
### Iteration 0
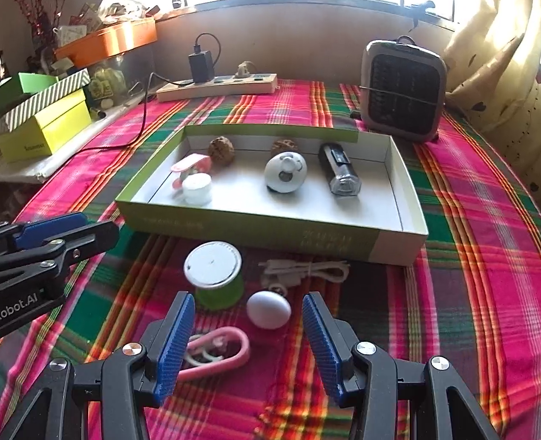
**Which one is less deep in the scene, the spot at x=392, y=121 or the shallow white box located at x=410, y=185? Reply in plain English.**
The shallow white box located at x=410, y=185.


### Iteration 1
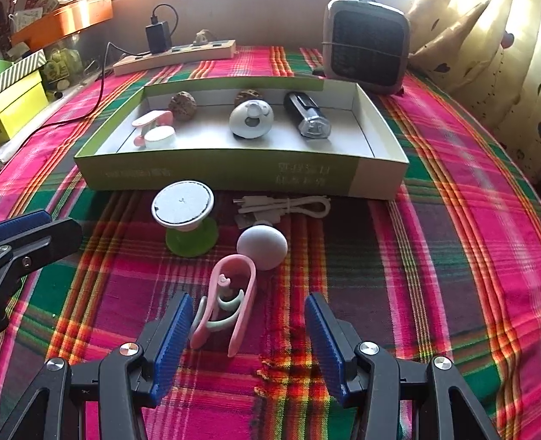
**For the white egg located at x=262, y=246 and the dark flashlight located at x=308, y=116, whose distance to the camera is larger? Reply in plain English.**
Farther: the dark flashlight


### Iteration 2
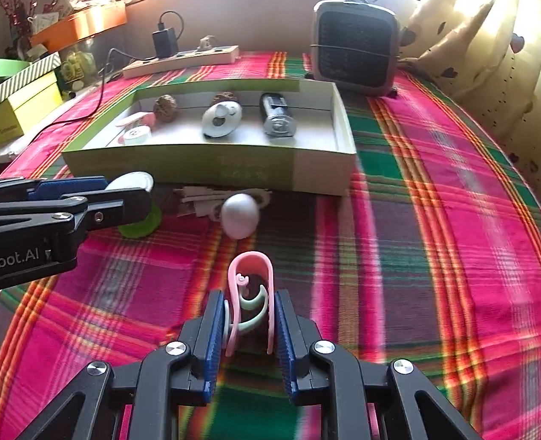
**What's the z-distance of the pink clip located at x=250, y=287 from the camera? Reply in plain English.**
Roughly 4.9 inches from the viewpoint.

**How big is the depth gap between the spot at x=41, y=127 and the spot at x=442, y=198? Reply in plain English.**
Roughly 6.4 inches.

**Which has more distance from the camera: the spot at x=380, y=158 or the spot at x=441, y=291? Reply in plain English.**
The spot at x=380, y=158.

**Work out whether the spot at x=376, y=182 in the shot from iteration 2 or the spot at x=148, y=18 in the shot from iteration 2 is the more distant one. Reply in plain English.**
It would be the spot at x=148, y=18 in the shot from iteration 2.

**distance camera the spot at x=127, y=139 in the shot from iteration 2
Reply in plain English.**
Maybe 8.1 inches.

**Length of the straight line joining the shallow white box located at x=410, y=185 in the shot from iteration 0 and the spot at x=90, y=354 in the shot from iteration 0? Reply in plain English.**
Roughly 10.9 inches.

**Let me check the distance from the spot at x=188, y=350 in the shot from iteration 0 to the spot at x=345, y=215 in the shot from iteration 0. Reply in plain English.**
It comes to 6.3 inches.

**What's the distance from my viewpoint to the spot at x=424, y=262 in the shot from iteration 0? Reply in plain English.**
Depth: 7.2 inches.

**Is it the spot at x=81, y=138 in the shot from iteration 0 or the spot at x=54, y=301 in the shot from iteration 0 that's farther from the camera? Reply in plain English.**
That's the spot at x=81, y=138 in the shot from iteration 0.

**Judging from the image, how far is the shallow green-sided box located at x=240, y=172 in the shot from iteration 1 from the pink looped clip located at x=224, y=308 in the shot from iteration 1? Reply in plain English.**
3.4 inches

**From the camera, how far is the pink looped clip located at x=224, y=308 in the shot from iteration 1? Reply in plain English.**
That's 4.6 inches.

